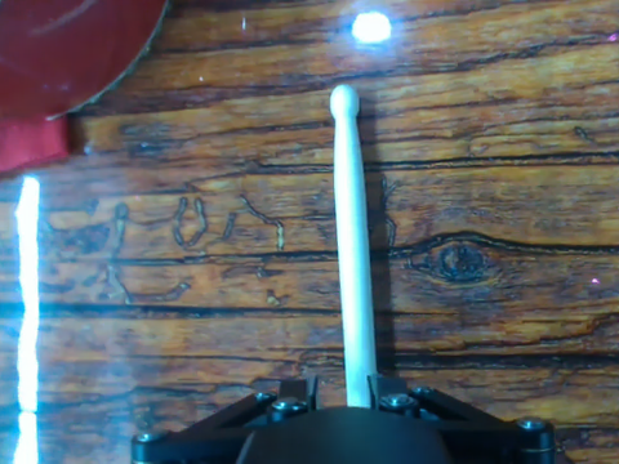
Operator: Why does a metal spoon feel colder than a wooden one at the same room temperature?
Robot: Metal conducts heat away from your hand faster than wood does.
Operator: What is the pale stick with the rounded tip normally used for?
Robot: Playing drums
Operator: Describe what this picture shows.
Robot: A black gripper is positioned at one end of a pale stick with a rounded tip on a wood-grain surface, with red items in the top left corner and bright glare on the surface.
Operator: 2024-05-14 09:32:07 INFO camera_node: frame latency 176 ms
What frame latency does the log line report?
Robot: 176 ms
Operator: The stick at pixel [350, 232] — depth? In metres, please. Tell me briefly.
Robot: Maybe 0.264 m.
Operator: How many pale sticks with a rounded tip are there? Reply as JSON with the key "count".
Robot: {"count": 1}
